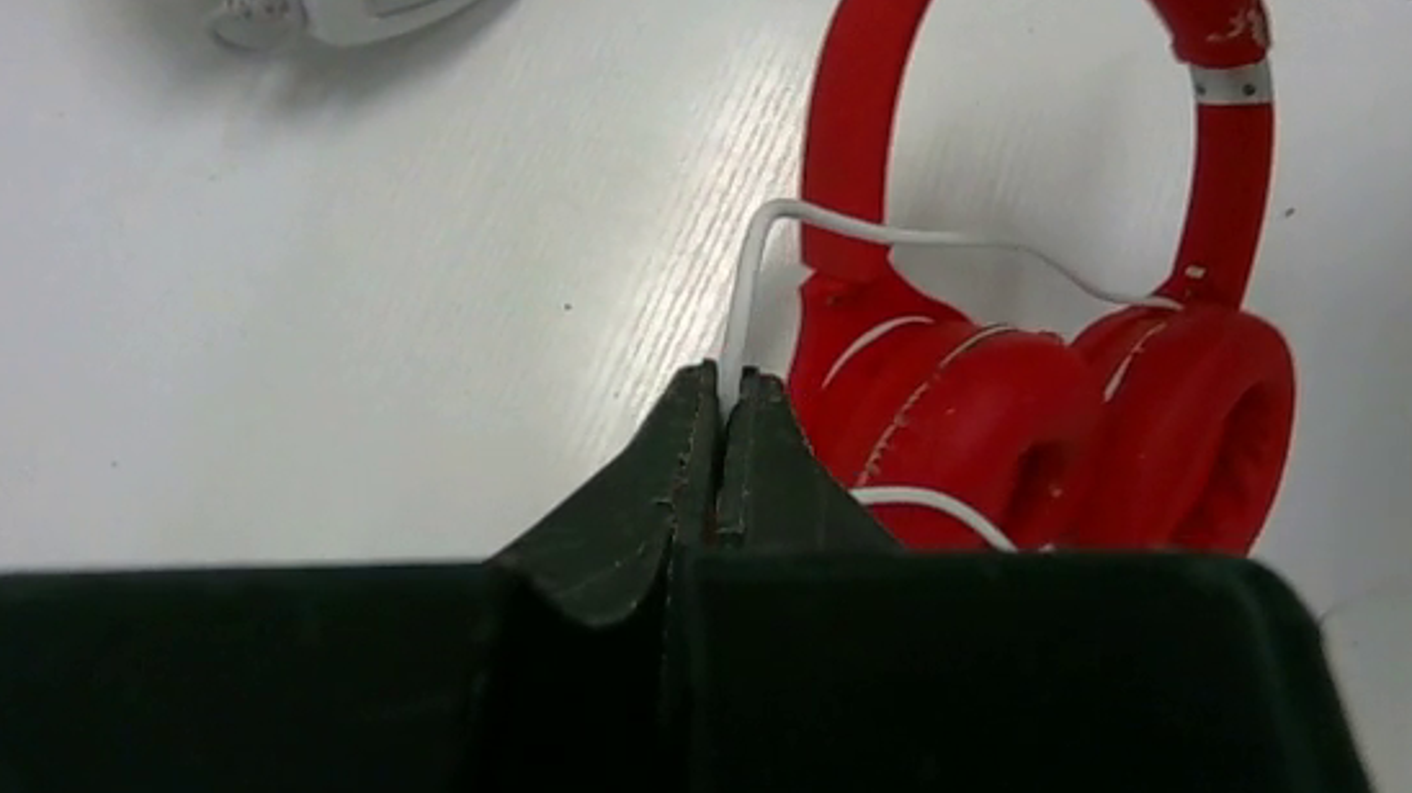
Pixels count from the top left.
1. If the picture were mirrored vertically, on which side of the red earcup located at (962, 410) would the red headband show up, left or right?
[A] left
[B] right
B
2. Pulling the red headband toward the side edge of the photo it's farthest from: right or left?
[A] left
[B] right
A
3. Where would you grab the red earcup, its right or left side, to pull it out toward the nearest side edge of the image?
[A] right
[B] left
A
